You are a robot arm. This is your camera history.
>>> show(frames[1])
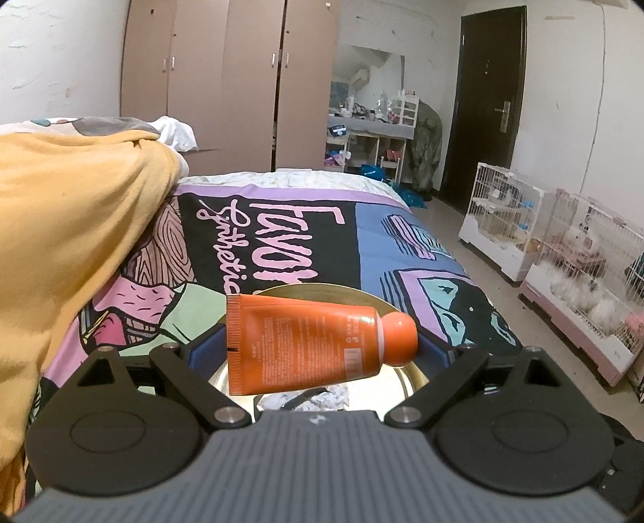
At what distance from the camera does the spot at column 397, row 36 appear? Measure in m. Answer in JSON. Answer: {"result_m": 2.243}
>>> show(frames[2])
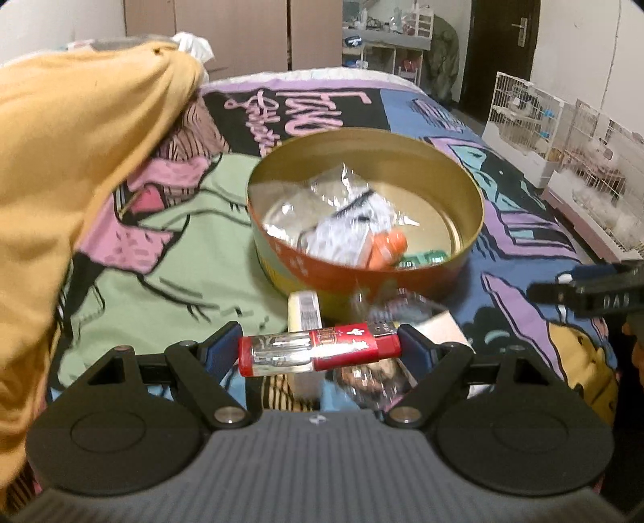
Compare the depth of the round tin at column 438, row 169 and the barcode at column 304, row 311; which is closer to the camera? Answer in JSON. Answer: {"result": "barcode"}
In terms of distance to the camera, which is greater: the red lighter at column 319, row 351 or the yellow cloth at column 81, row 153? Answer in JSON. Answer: {"result": "yellow cloth"}
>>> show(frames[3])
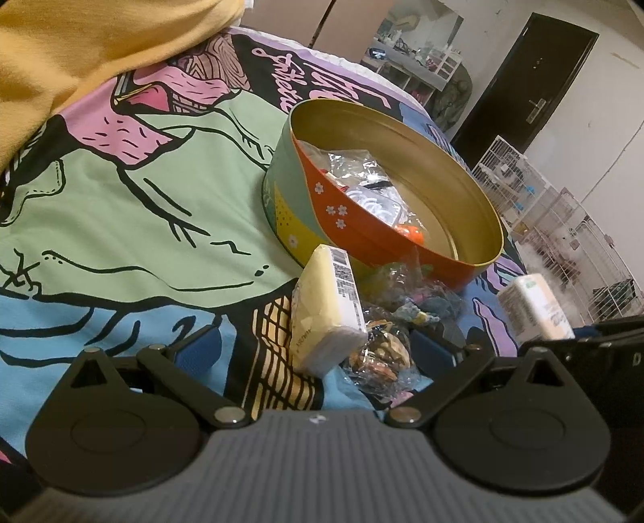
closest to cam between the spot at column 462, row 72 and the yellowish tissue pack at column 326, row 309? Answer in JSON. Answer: {"result": "yellowish tissue pack at column 326, row 309"}
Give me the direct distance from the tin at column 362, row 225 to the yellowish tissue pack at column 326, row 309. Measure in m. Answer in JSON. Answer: {"result_m": 0.073}
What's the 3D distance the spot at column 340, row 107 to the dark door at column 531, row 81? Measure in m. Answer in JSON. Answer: {"result_m": 2.574}
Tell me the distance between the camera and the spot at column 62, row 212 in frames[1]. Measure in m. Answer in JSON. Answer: {"result_m": 0.341}
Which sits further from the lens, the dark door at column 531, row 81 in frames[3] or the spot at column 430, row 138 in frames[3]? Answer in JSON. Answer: {"result": "dark door at column 531, row 81 in frames[3]"}
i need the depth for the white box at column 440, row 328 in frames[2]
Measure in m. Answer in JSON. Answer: {"result_m": 0.220}
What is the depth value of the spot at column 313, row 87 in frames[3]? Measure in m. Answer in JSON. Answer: {"result_m": 0.544}
